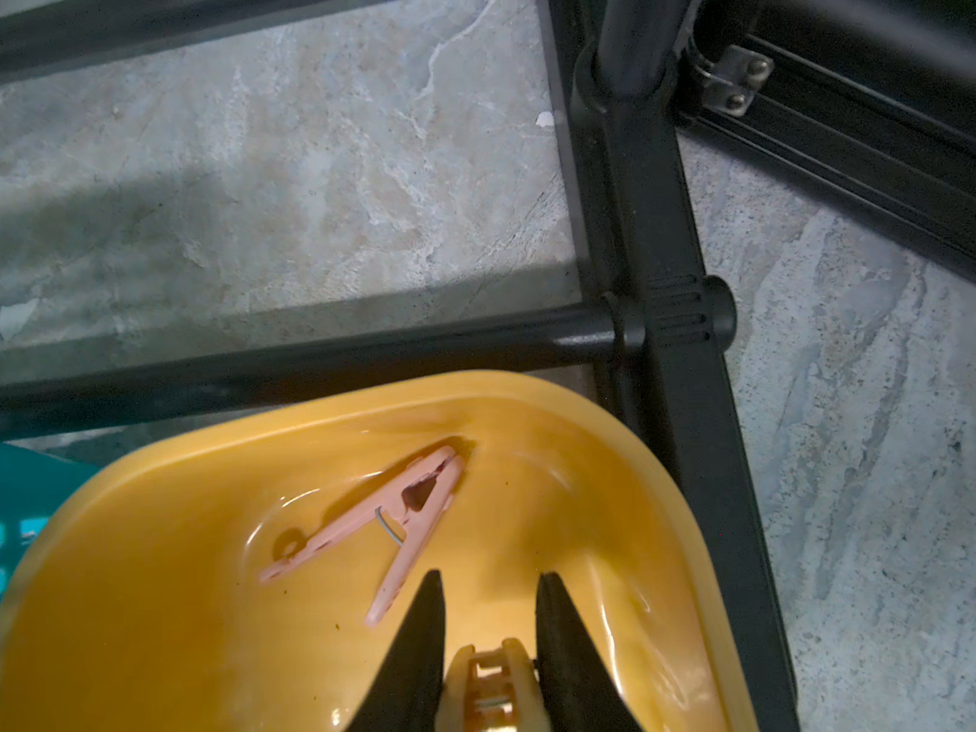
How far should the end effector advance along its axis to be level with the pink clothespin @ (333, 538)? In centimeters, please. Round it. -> ~4 centimeters
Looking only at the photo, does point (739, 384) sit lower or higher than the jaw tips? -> Higher
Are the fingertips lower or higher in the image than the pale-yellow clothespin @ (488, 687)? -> Higher
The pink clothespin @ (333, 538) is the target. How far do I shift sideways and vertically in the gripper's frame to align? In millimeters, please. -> Left by 55 millimeters, down by 28 millimeters
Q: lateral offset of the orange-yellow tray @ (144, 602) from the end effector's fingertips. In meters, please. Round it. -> Left by 0.10 meters
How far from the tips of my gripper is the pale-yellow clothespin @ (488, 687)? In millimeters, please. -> ~21 millimeters
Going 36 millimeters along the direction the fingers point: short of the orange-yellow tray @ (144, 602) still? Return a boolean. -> False
